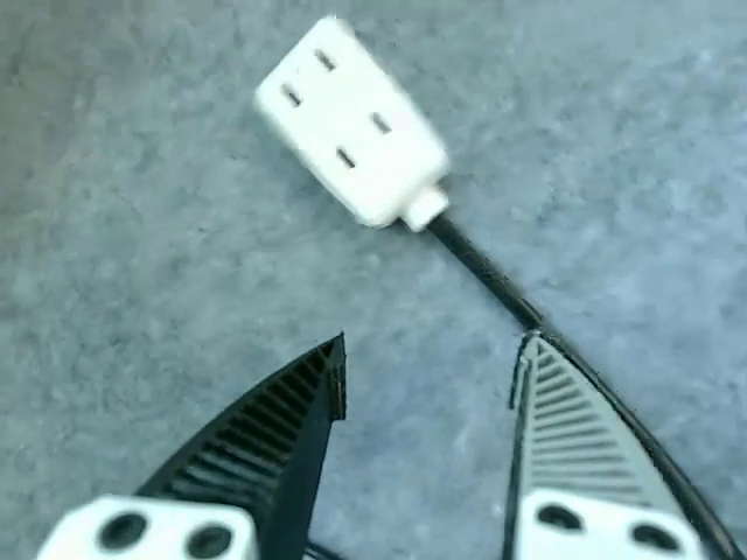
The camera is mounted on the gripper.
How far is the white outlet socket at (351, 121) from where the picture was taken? It's about 5.3 in away.
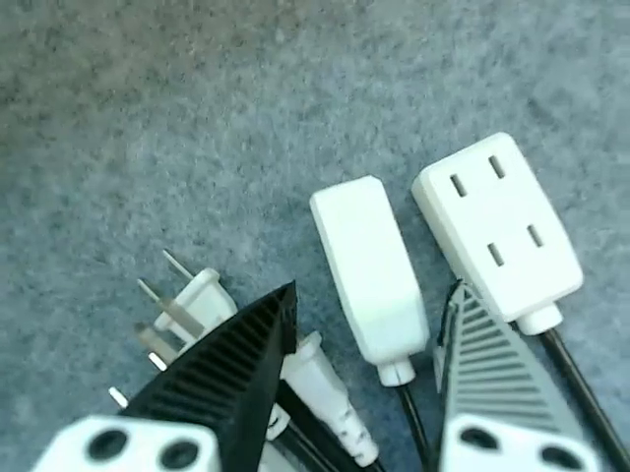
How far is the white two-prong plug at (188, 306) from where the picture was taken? It's about 5.5 in away.
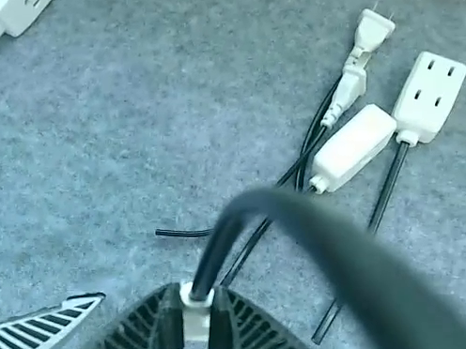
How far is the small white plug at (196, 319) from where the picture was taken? It's about 4.8 in away.
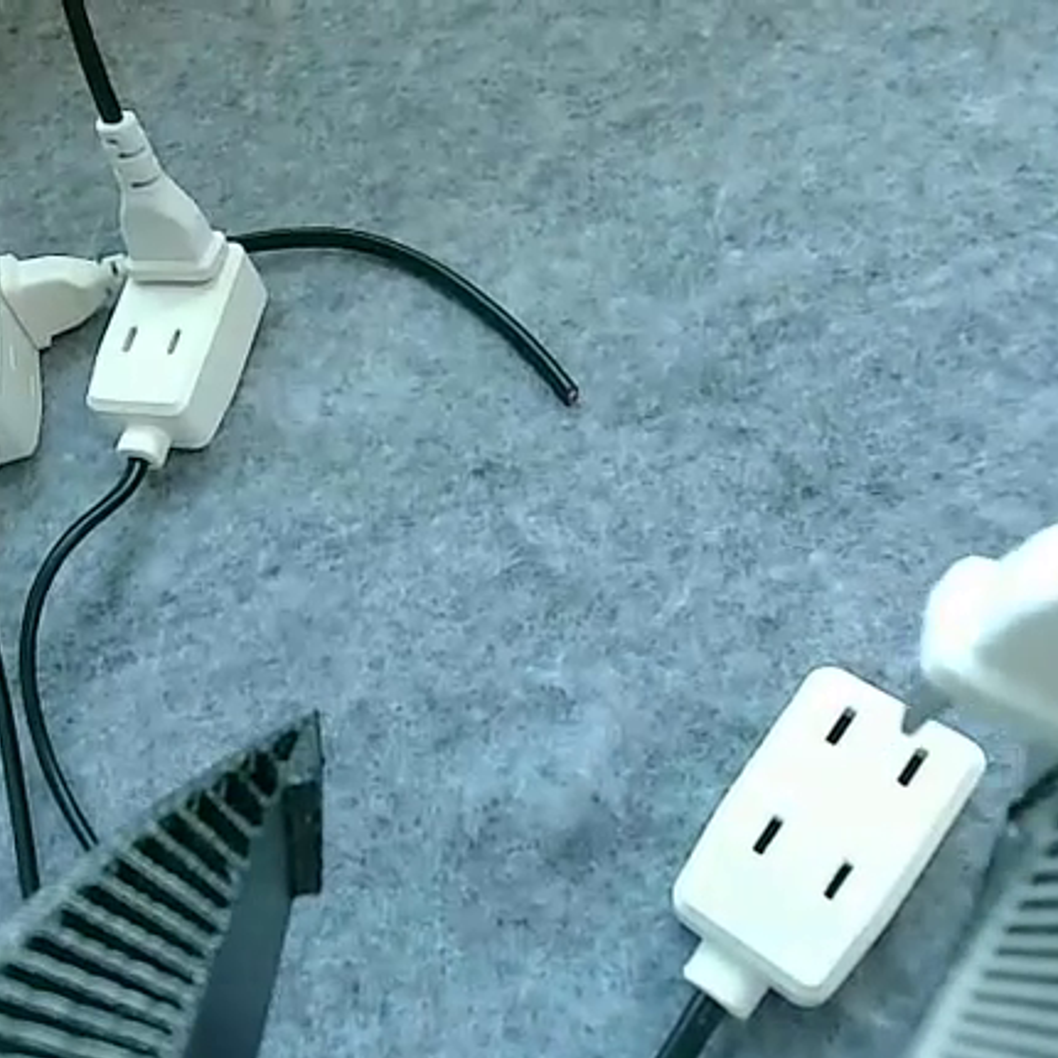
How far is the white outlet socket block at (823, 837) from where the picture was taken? It's about 6.9 in away.
